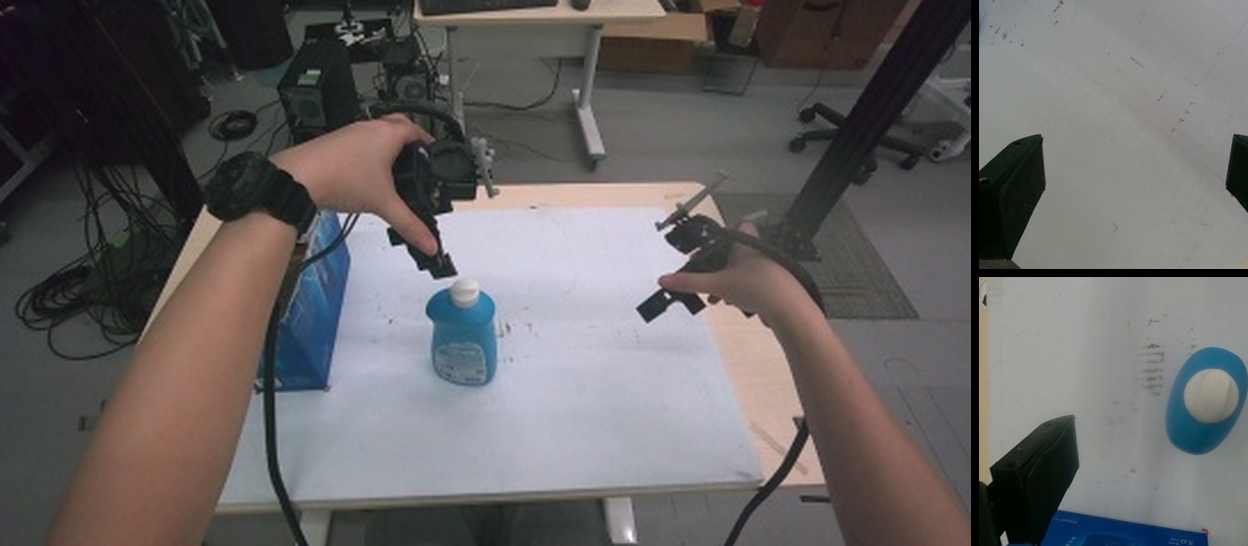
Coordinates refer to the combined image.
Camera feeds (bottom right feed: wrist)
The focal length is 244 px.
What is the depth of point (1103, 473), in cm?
36.7
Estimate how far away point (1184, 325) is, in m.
0.329
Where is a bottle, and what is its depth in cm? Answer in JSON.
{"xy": [1208, 406], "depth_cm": 14.7}
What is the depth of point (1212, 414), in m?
0.149
